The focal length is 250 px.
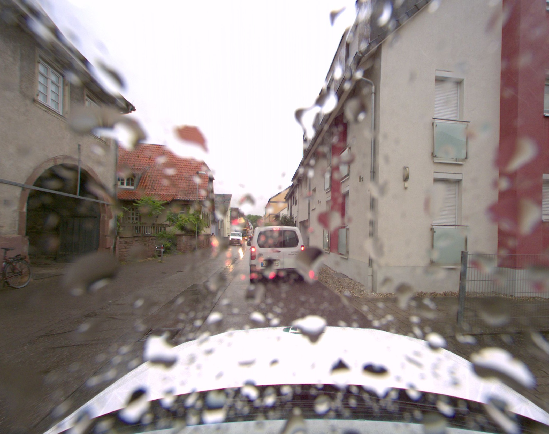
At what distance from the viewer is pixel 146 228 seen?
71.1ft

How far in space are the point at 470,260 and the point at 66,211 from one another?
1477 centimetres

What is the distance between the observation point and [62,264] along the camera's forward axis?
35.3 feet

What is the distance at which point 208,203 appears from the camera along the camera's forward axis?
2695 cm

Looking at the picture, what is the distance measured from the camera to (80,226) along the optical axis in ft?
36.9

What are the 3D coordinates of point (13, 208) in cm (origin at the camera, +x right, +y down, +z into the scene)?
(-666, -19, 724)

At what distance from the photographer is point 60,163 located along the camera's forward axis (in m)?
8.89

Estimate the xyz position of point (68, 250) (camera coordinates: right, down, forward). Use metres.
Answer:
(-8.27, 1.37, 11.09)

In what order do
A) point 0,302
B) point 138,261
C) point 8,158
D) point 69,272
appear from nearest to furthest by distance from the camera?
point 0,302, point 8,158, point 69,272, point 138,261

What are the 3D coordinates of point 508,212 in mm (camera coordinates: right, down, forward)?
(6411, -116, 6228)

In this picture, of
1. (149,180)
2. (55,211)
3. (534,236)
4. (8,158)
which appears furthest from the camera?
(149,180)

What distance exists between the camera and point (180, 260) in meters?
14.6

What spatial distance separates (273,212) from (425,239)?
51.2 meters

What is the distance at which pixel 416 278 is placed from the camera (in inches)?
249

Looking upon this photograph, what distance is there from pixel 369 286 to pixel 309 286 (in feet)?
5.89

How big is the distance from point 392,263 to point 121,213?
12.3 metres

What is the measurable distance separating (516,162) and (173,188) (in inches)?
881

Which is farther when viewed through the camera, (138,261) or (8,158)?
(138,261)

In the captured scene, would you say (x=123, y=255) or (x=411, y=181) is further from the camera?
(x=123, y=255)

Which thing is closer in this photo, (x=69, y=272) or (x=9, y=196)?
(x=9, y=196)

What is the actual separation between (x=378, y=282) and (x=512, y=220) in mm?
3965

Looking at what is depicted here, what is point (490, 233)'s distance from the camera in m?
6.51

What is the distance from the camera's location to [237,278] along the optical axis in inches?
296
